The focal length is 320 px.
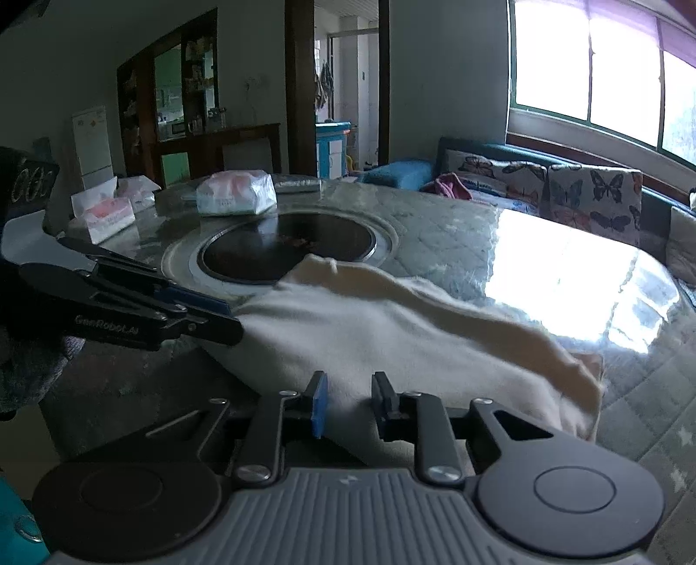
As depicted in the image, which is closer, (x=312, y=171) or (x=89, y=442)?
(x=89, y=442)

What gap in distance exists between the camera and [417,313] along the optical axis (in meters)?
0.244

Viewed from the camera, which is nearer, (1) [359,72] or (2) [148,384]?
(2) [148,384]

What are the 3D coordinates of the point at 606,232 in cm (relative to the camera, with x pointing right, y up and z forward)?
(137.5, 36.7, 128.1)

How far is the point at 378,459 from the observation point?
132 millimetres

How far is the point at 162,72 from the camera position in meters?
2.972

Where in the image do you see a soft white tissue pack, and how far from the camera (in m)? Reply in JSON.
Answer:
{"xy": [235, 197], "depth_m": 0.485}

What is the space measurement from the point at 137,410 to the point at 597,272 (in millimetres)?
524

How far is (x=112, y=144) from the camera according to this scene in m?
3.131

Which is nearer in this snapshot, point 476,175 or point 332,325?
point 332,325

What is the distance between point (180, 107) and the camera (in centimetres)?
366.9

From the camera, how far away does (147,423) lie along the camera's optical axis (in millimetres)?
169

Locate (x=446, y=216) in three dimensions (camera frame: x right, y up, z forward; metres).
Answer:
(0.162, 0.139, 0.497)

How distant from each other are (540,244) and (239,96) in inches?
108.51

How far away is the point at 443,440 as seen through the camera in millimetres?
69

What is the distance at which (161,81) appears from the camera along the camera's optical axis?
10.122ft

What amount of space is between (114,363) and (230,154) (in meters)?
2.745

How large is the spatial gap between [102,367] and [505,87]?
2.140 meters
